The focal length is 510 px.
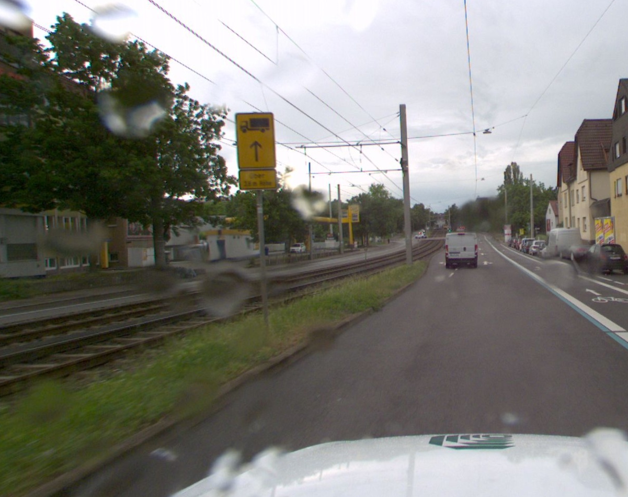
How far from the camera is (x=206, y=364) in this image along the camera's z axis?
20.9 ft

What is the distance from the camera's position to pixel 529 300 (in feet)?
40.7

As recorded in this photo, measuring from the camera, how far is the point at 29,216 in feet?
124

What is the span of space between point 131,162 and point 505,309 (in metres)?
24.0

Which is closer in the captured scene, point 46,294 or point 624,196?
point 46,294

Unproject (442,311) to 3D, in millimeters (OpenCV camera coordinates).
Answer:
(2934, 1422, 11232)

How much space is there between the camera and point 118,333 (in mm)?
11365

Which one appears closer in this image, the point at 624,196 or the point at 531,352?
the point at 531,352

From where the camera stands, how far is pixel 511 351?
6746 millimetres

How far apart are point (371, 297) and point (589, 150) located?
136 ft

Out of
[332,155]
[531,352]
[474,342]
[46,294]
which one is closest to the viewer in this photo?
[531,352]

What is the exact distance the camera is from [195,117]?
8.89 meters

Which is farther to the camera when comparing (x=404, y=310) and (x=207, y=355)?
(x=404, y=310)

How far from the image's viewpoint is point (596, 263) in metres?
22.1

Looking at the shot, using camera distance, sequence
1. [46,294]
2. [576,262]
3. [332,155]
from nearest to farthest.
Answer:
[332,155] < [576,262] < [46,294]

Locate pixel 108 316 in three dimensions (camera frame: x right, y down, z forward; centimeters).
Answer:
(-449, 156, 1391)

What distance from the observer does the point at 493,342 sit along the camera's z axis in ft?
24.2

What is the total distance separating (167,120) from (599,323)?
8.01 meters

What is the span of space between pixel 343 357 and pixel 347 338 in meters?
1.46

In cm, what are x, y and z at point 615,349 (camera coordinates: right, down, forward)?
(421, 143, 632)

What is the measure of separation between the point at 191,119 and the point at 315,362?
437cm

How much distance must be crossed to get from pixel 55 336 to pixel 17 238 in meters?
27.7

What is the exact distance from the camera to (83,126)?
3013cm
